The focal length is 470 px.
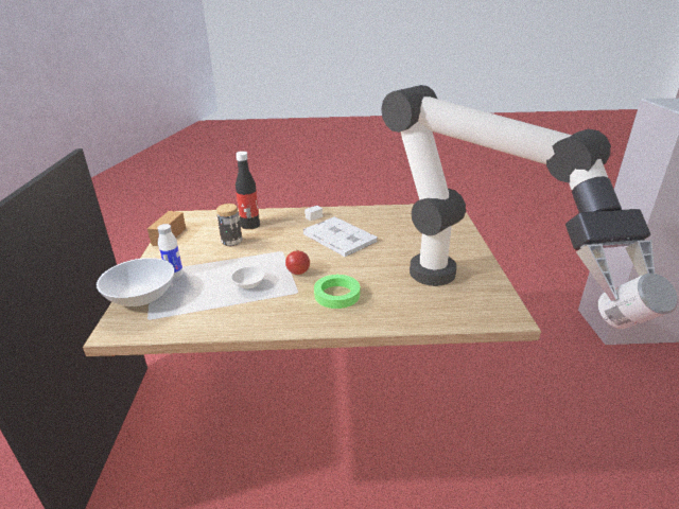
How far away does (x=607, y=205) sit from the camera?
884mm

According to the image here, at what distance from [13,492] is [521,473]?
1.59 meters

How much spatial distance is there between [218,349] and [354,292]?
0.33 m

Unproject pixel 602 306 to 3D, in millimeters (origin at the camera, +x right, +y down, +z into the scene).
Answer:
(490, 98, 883)

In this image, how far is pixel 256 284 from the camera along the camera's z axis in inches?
45.04

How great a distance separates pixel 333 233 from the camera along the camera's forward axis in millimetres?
1377

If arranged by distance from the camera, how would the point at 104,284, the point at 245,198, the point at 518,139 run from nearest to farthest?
the point at 518,139
the point at 104,284
the point at 245,198

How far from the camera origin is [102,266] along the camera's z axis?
5.129 feet

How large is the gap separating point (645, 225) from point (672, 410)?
118.7 cm

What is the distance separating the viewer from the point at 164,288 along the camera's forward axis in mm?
1095

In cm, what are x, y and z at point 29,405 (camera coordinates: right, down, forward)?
(-77.1, 37.5, 116.5)

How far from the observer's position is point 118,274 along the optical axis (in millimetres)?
1156

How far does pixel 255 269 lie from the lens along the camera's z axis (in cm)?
119.8

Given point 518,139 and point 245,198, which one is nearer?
point 518,139

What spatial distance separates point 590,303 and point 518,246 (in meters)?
0.70

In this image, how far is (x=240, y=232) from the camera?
53.06 inches

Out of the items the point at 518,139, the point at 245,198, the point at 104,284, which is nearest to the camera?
the point at 518,139

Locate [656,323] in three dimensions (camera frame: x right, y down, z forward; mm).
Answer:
(1305, 287, 1950)

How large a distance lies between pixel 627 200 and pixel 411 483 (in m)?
1.32

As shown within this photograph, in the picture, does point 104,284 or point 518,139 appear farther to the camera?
point 104,284

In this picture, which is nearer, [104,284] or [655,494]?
[104,284]

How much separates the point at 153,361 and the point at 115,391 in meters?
0.33

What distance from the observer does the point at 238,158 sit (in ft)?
4.41
